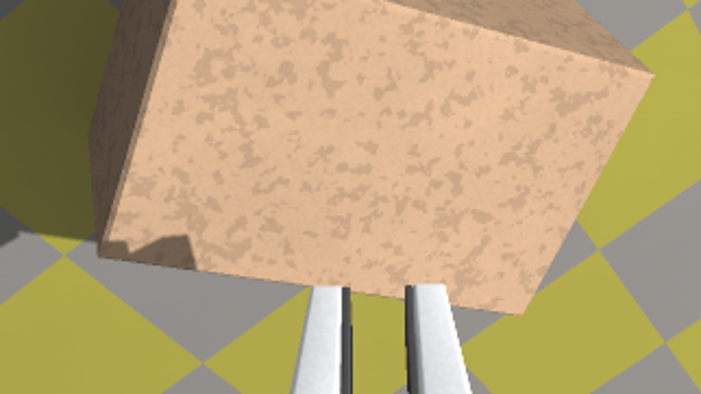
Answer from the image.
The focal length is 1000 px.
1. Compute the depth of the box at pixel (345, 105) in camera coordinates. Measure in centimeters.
I'd say 15.7cm.
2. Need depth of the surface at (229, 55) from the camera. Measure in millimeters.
Roughly 148mm from the viewpoint.
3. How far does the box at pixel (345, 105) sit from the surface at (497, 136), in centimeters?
2.8cm or so.
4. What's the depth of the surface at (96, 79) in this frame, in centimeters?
18.9cm, roughly.
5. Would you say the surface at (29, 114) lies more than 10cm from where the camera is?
Yes
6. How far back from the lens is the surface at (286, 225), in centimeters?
Maybe 16.7cm.
